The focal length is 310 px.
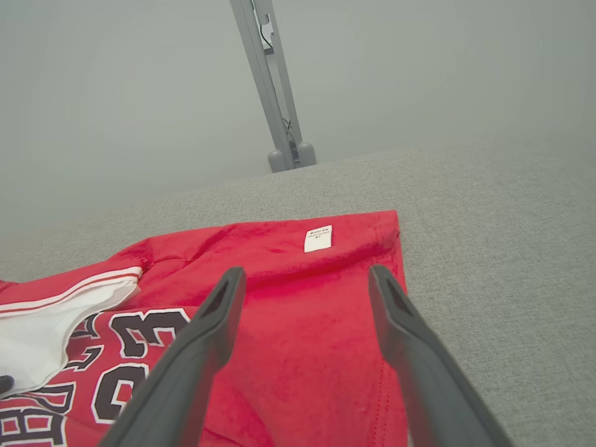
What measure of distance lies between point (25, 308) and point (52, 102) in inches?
22.17

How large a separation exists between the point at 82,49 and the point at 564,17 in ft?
3.08

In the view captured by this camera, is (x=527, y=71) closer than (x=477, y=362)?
No

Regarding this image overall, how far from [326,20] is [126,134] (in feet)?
1.62

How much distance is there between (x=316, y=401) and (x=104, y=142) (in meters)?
0.76

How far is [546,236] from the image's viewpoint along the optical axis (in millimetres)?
249

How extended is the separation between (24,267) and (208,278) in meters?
0.29

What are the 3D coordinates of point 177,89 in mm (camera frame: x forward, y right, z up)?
(639, -252, 279)

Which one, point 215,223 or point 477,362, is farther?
point 215,223

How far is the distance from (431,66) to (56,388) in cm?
76.1

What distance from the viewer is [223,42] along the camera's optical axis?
58.7cm

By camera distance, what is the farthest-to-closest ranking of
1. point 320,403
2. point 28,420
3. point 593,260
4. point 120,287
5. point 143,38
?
point 143,38, point 120,287, point 593,260, point 28,420, point 320,403

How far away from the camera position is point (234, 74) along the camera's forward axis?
2.051ft

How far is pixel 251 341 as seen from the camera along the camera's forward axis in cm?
18.9

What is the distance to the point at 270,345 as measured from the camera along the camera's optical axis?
186 millimetres

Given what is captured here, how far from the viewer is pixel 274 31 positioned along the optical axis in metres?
0.58

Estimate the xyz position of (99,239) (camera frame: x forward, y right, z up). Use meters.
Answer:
(0.385, -0.250, -0.020)

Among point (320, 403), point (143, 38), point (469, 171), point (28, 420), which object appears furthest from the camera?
point (143, 38)

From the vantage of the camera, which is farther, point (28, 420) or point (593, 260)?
point (593, 260)

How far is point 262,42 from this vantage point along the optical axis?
1.959 feet

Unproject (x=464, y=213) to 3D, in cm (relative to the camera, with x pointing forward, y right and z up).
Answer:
(28.6, 15.6, 0.9)

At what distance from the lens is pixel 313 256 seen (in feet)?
0.84

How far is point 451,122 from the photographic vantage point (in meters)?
0.72
